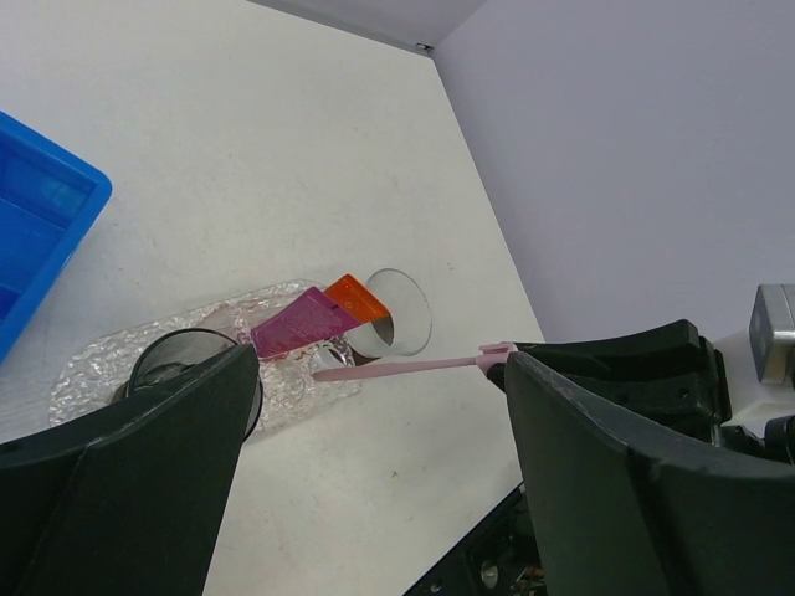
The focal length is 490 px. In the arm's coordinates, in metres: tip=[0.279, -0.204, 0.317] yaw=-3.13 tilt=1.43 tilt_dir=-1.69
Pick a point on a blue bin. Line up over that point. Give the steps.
Blue bin: pixel (54, 195)
Going straight down, the gripper lands at: (102, 471)
Offset right in the picture ≈ -0.091 m
Offset up in the picture ≈ 0.168 m
Picture right, in the arm's axes = (cos(yaw), sin(yaw)) = (cos(-3.13), sin(-3.13)) = (-1.000, -0.012)
Picture up, in the arm's axes = (-sin(yaw), cos(yaw)) = (0.012, -1.000)
Move = offset right × picture right + offset up × picture up = -0.091 × (-1.000, -0.012) + 0.168 × (0.012, -1.000) = (0.093, -0.167) m
Goal = tip + move = (0.279, -0.204) + (0.093, -0.167) = (0.372, -0.371) m
Distance to move = √(0.093² + (-0.167)²) = 0.191 m
Already lined up (within 0.02 m)? 0.191 ≥ 0.02, so no
